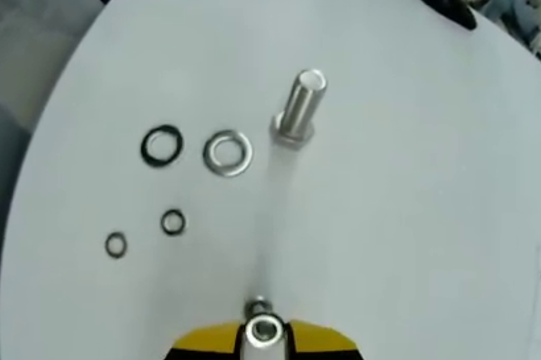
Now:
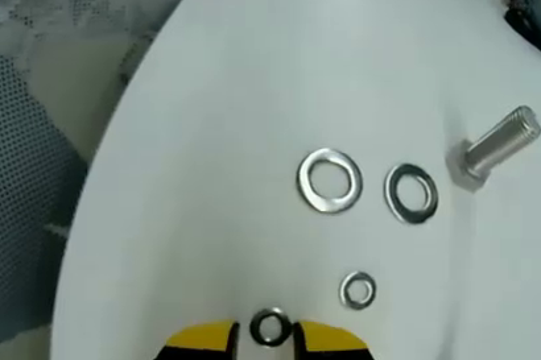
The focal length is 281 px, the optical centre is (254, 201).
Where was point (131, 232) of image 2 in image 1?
[47, 188]
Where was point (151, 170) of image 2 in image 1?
[60, 148]
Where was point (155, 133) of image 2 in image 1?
[64, 124]
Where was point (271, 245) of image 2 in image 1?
[120, 191]
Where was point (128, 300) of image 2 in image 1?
[43, 230]
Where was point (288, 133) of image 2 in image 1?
[141, 117]
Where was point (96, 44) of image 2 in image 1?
[35, 60]
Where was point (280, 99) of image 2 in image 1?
[141, 93]
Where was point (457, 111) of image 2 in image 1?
hidden
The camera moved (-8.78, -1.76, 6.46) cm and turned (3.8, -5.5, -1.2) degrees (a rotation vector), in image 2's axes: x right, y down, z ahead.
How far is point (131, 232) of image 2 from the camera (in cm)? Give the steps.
Match in image 1: (47, 188)
Lens distortion: too large to triangulate
Depth by eye: about 13.7 cm
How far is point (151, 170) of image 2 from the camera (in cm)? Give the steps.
Match in image 1: (60, 148)
Lens distortion: too large to triangulate
Depth by eye: about 14.7 cm
